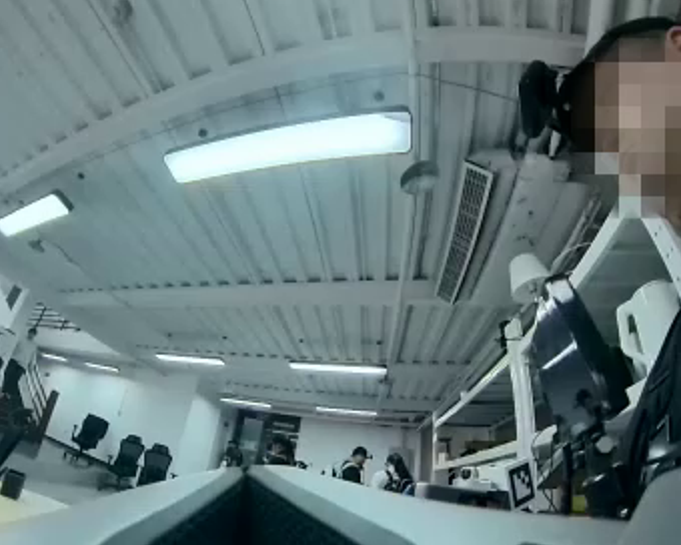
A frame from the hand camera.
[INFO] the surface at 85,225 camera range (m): 2.18
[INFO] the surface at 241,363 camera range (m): 4.46
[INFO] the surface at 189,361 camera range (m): 3.89
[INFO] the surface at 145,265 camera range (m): 2.71
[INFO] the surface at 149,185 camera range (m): 1.91
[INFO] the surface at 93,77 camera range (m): 1.22
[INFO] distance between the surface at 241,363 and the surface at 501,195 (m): 4.11
